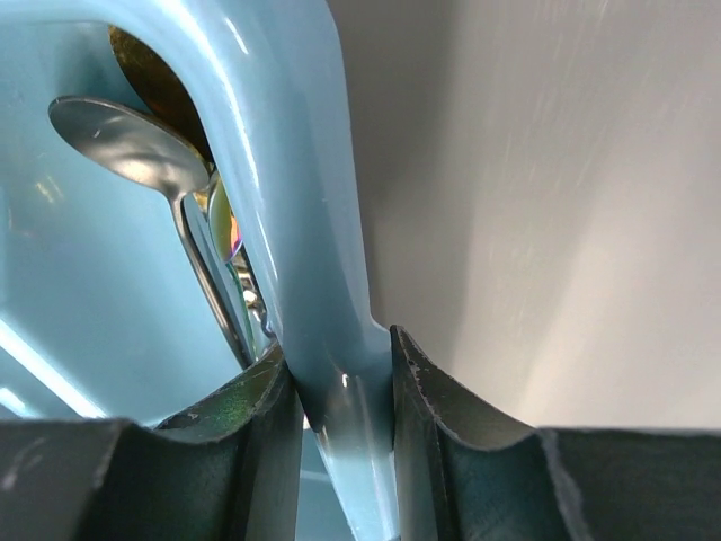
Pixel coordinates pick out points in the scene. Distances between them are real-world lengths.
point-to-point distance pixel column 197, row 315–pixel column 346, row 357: 143 millimetres.
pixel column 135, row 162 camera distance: 145 millimetres.
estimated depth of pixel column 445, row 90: 138 millimetres.
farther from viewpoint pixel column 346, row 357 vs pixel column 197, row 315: Pixel column 197, row 315.
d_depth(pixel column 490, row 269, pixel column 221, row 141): 103 millimetres.
